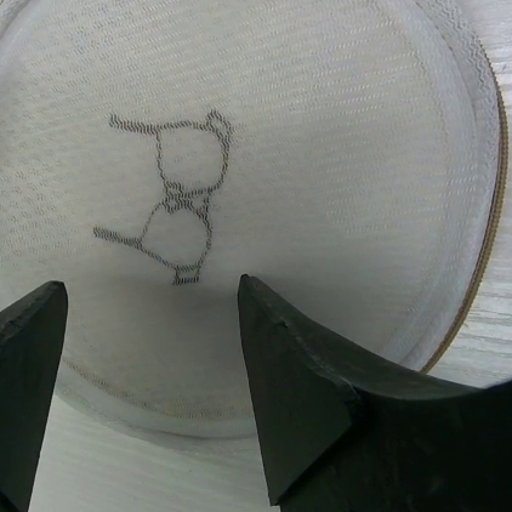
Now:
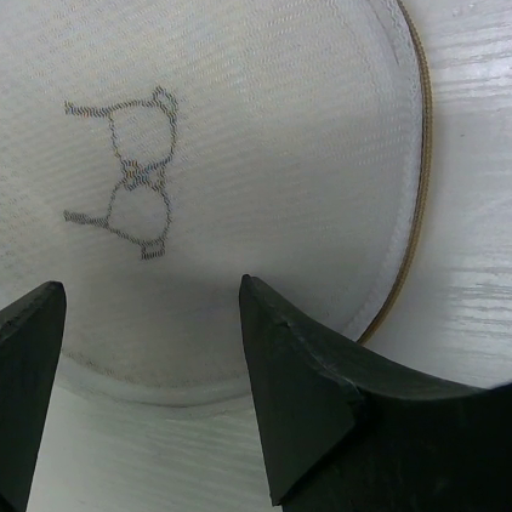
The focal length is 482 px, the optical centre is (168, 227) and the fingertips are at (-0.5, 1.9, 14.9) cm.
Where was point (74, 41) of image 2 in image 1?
[128, 53]
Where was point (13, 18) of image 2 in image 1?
[65, 20]
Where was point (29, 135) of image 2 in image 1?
[66, 144]
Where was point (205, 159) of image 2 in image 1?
[256, 191]
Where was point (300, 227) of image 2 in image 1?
[356, 255]
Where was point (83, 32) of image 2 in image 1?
[139, 44]
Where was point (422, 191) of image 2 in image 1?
[494, 213]
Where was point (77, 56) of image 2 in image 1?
[129, 68]
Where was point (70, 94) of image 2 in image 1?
[118, 107]
